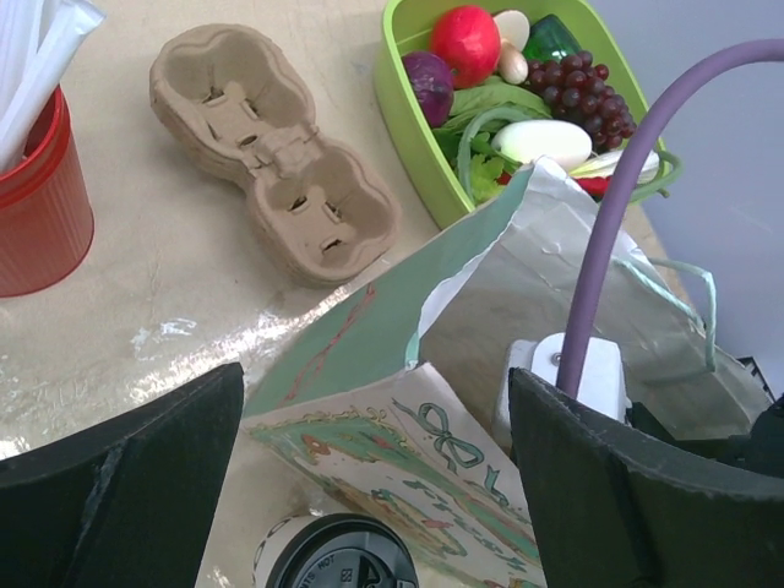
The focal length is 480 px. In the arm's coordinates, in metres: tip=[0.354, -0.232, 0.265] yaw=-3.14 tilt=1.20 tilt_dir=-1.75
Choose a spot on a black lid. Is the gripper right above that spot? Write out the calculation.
Black lid: pixel (341, 550)
Going straight down, the gripper lands at: (243, 423)
Offset right in the picture ≈ 0.041 m
Offset up in the picture ≈ -0.073 m
Picture right, in the arm's axes = (cos(yaw), sin(yaw)) = (cos(-3.14), sin(-3.14)) = (-1.000, -0.002)
Picture up, in the arm's axes = (-sin(yaw), cos(yaw)) = (0.002, -1.000)
Move = offset right · picture right + offset up · picture up = 0.041 · (-1.000, -0.002) + (-0.073) · (0.002, -1.000) = (-0.041, 0.073) m
New position = tip + move = (0.354, -0.232) + (-0.041, 0.073) = (0.313, -0.159) m
Length of the move = √((-0.041)² + 0.073²) = 0.084 m
Lined up (within 0.02 m)? 0.084 ≥ 0.02, so no
